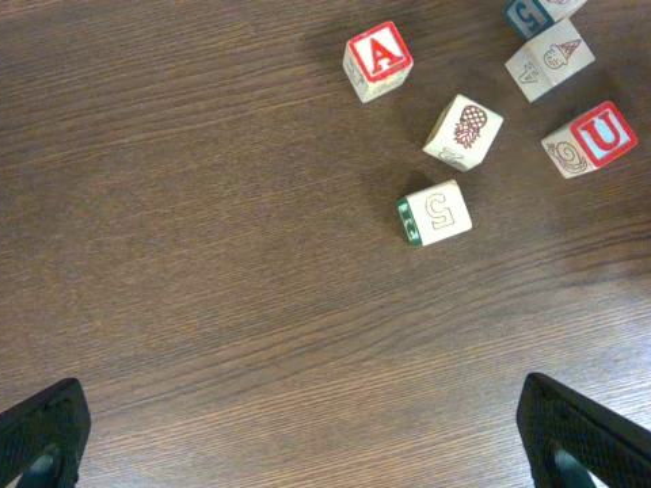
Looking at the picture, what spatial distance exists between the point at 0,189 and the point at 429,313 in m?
0.288

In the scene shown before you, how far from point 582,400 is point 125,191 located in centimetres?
27.0

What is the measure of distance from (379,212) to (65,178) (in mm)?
204

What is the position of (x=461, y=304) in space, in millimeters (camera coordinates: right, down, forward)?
(86, 38, 284)

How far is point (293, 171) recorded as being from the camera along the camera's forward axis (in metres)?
0.284

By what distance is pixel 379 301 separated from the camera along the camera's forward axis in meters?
0.282

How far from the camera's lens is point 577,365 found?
11.23 inches

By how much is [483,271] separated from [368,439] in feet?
0.423

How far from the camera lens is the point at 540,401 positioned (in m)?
0.089

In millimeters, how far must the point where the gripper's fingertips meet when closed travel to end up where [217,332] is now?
193

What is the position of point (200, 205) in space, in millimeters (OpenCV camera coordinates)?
(-81, -25, 280)

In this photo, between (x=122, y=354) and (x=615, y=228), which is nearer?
(x=122, y=354)

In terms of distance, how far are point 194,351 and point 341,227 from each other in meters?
0.122

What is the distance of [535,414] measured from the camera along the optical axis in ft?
0.299

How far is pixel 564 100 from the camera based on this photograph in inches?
11.66

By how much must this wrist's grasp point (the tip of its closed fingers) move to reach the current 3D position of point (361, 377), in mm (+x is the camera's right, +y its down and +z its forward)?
(28, 50, 183)

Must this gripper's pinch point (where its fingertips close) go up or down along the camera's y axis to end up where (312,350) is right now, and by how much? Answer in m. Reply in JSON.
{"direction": "down", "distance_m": 0.033}

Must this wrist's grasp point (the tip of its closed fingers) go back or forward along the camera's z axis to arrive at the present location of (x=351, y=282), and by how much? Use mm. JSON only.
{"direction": "forward", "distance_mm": 187}

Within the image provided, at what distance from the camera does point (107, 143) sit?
0.916 ft

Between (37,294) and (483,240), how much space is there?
11.34 inches

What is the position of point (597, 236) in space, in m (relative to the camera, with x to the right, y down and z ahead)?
(0.176, -0.005, 0.291)

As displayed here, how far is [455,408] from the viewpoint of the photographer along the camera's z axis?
0.919 ft

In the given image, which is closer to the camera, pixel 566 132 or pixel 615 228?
pixel 566 132

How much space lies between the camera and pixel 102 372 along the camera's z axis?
271mm
